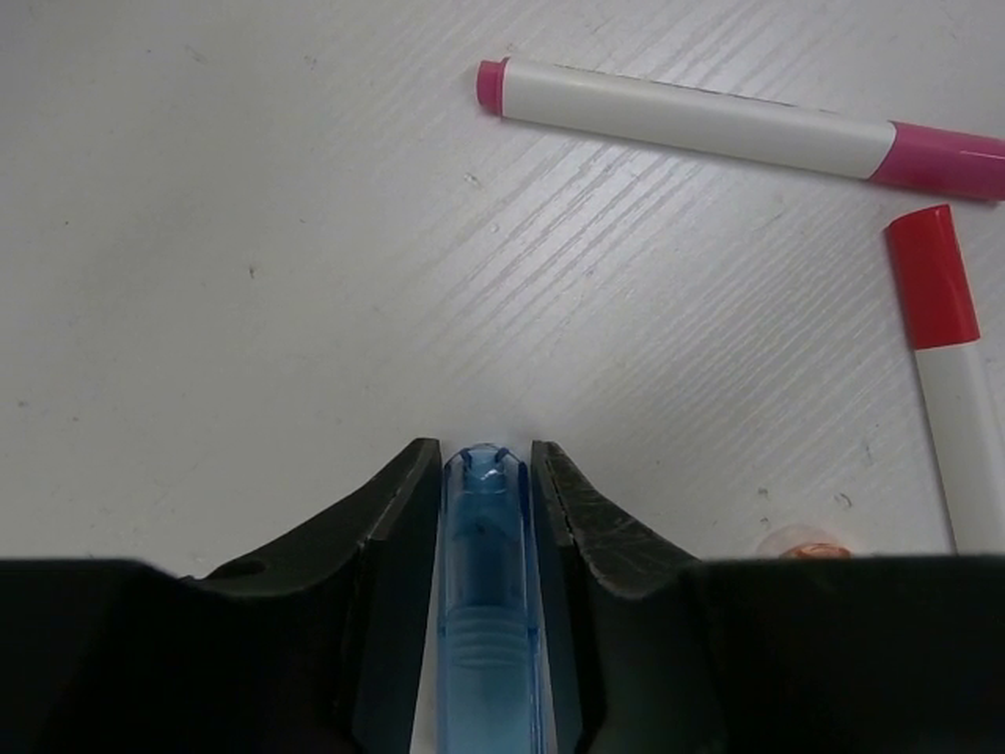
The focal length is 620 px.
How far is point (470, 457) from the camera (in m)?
0.149
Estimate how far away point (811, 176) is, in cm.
14.2
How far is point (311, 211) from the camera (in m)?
0.156
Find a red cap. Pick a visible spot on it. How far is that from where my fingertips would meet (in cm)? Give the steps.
Where the fingertips would meet: pixel (482, 453), depth ~ 14.9 cm
Red cap: pixel (938, 299), depth ~ 13.4 cm
Ahead = object depth - fingertip depth = 13.4 - 14.9 = -1.5 cm
Right of the fingertips ~ 10.1 cm
Down from the fingertips ~ -3.5 cm
Straight-line distance = sqrt(ahead**2 + right**2 + down**2) = sqrt((-1.5)**2 + 10.1**2 + (-3.5)**2) = 10.8 cm
